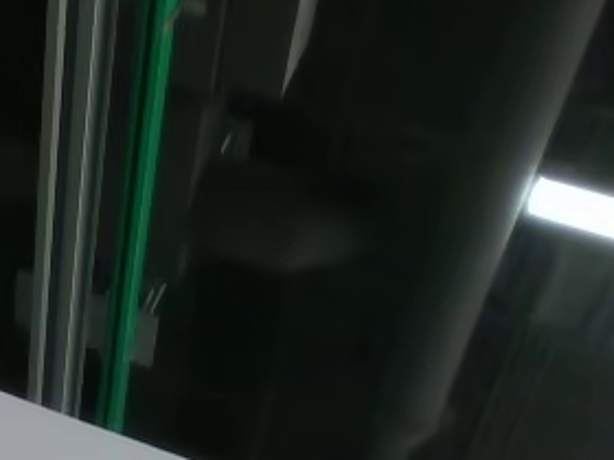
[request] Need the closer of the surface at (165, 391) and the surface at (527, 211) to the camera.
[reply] It's the surface at (527, 211).
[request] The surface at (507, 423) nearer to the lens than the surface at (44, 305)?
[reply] no
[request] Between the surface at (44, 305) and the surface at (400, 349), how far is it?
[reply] My estimate is 92 cm.
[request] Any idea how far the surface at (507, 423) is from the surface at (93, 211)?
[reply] 146 cm
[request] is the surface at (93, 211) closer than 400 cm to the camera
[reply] yes
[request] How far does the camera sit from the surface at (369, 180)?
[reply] Depth: 312 cm.
